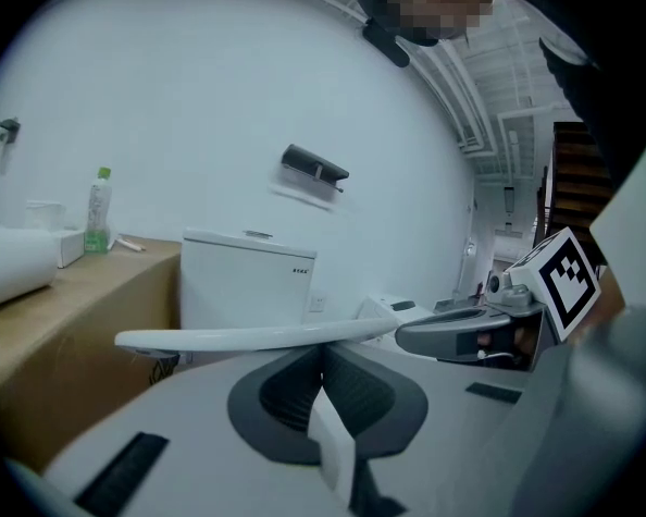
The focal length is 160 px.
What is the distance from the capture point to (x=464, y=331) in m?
0.101

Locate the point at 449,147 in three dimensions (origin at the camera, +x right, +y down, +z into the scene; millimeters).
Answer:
(1514, -1316, 1446)

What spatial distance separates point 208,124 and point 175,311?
659mm

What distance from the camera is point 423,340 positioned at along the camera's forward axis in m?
0.125

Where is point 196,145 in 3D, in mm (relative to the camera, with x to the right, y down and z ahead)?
(-461, -416, 434)

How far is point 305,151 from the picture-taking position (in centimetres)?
55.9

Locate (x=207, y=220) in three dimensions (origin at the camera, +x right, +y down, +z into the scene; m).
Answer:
(-0.419, -0.138, 0.511)

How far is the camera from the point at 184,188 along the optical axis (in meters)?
0.448

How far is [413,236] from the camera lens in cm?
118.5

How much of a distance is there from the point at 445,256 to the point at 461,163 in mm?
1408

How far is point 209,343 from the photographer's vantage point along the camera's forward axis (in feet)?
0.233

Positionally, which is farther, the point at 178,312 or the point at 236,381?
the point at 178,312

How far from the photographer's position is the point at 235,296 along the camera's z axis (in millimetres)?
379

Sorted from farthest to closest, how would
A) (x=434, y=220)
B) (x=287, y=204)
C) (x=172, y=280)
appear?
(x=434, y=220) > (x=287, y=204) > (x=172, y=280)

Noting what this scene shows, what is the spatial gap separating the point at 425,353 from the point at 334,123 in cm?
96.3

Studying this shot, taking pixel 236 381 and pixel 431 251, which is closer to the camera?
pixel 236 381

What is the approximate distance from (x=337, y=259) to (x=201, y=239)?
2.048 ft

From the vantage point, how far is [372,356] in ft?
0.251

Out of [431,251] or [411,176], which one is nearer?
[411,176]

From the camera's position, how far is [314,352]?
92mm

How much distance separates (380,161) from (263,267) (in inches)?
36.48

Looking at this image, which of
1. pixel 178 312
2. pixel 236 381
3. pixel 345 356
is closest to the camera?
pixel 236 381

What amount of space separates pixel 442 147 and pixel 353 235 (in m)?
1.599
